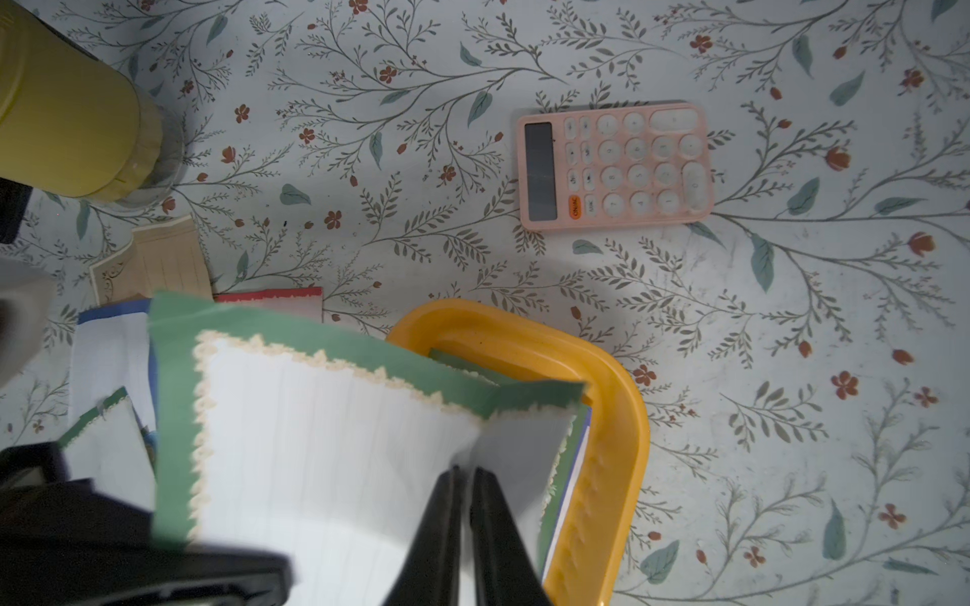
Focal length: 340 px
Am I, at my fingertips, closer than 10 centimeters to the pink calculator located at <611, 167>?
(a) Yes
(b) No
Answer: b
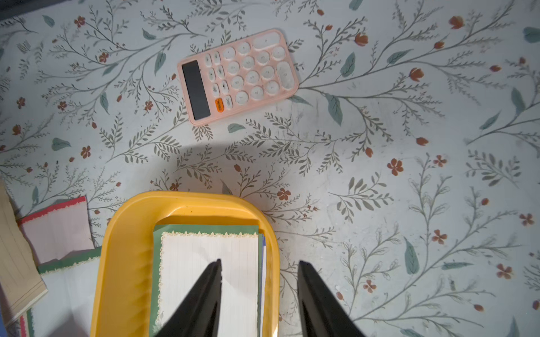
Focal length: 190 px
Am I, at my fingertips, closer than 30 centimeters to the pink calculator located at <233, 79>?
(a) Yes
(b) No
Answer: a
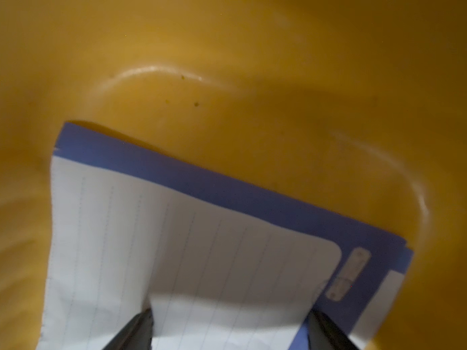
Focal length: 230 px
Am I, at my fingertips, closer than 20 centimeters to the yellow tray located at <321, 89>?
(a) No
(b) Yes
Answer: b
